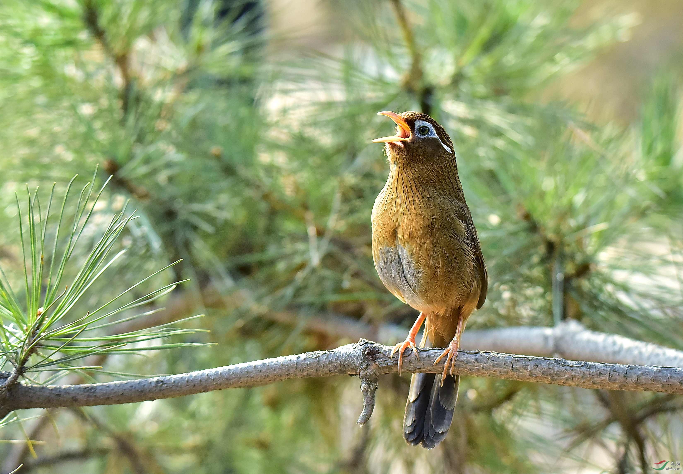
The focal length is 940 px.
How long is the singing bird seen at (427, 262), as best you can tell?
8.5 inches
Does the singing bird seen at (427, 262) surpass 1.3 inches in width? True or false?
true
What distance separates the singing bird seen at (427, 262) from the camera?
23.4 inches
